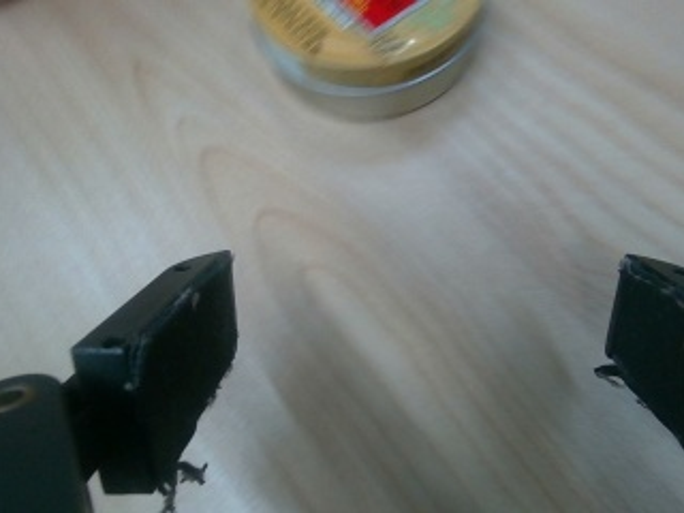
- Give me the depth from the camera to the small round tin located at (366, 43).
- Close to 0.122 m.
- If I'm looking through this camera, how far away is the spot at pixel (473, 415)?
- About 0.110 m.
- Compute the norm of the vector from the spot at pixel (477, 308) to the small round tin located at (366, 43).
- It's about 0.075 m.
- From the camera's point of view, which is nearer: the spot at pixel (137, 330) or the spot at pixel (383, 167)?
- Going with the spot at pixel (137, 330).
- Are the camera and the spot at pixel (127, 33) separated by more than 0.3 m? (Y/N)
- N
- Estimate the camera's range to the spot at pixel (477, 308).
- About 0.118 m from the camera.
